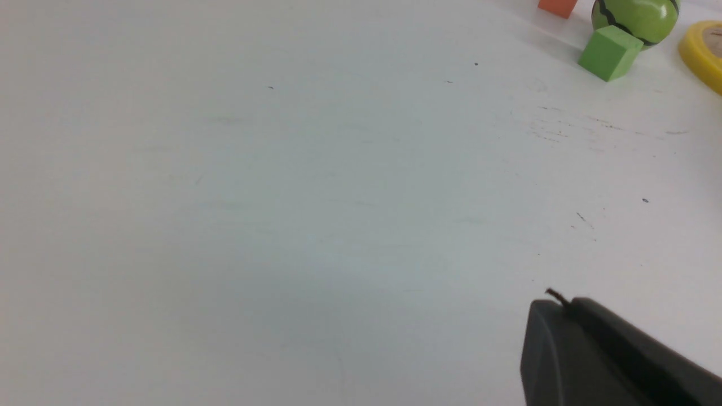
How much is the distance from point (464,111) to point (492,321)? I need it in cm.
18.3 cm.

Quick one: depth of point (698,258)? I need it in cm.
31.3 cm.

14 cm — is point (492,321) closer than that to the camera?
No.

